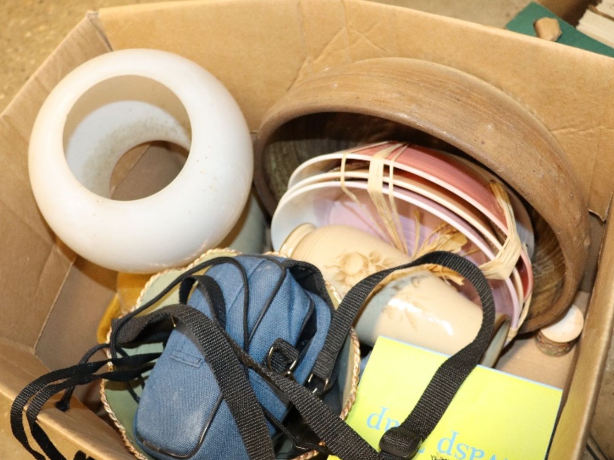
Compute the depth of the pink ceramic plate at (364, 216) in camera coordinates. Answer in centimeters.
78
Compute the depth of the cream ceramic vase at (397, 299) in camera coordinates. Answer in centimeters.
72
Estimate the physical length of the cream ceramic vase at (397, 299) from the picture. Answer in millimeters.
171
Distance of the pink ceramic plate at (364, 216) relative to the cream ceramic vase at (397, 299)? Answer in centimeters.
9
